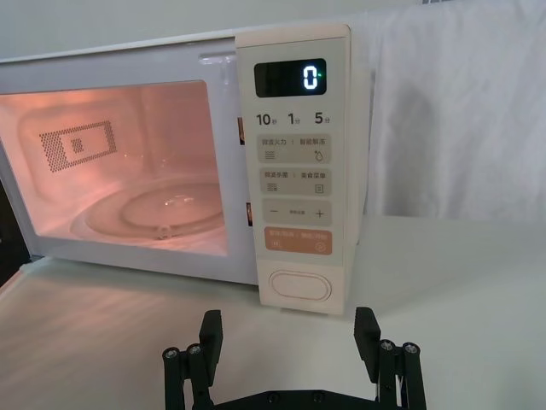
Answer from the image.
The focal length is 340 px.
> Estimate depth: the button seen at (299,286).
Options: 136 centimeters | 31 centimeters | 65 centimeters
31 centimeters
> What's the depth to the spot at pixel (36,175)?
Options: 83 centimeters | 44 centimeters | 300 centimeters | 157 centimeters
44 centimeters
> Could you estimate how far the spot at pixel (66,217) is from the camera?
Options: 70 centimeters | 47 centimeters
47 centimeters
> In this picture, how far from the camera is the spot at pixel (99,64)?
Options: 45 centimeters | 17 centimeters | 28 centimeters
28 centimeters
> What's the camera-distance offset of the spot at pixel (133,41) beyond the spot at pixel (309,168)?
Options: 57 centimeters | 124 centimeters | 266 centimeters | 573 centimeters
57 centimeters
> Looking at this photo, what's the depth of the spot at pixel (107,240)?
Options: 81 centimeters | 20 centimeters | 40 centimeters
40 centimeters
